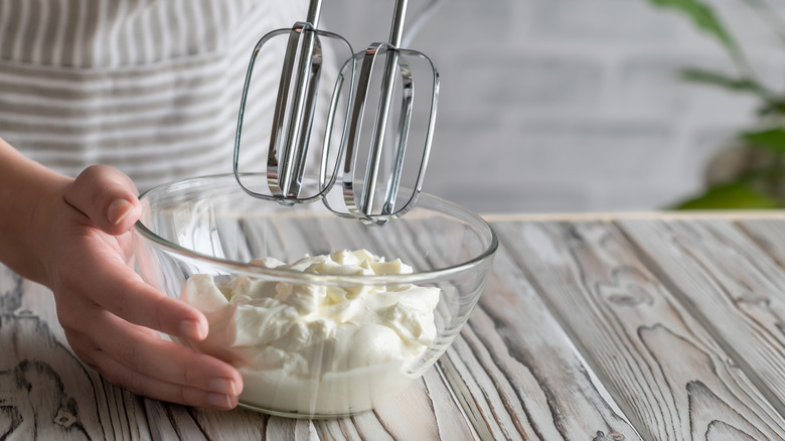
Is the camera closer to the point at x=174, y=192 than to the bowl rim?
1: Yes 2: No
2

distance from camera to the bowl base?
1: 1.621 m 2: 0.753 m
2

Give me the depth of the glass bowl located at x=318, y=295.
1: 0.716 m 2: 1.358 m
1

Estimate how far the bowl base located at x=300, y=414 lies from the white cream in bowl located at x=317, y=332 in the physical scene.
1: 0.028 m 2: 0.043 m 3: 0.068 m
3

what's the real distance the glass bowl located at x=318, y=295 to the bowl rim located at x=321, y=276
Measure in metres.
0.023 m

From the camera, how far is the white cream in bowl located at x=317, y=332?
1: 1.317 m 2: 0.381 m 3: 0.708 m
3

